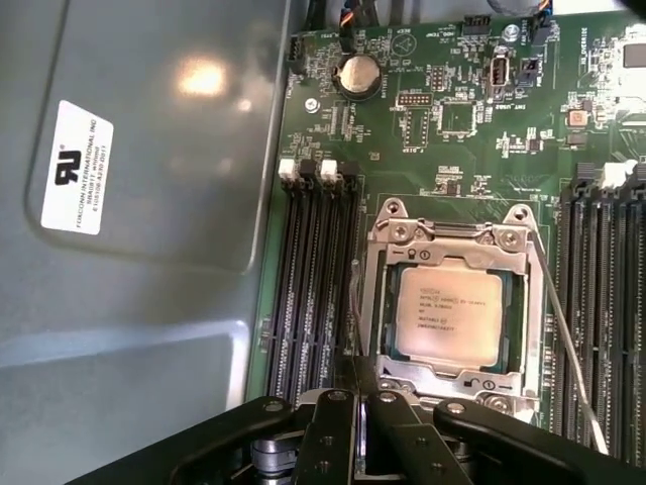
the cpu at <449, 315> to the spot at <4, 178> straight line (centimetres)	15.3
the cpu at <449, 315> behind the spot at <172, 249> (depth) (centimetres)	3.3
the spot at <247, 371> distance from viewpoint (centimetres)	19.5
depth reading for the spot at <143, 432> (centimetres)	13.4
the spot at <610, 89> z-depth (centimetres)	17.3
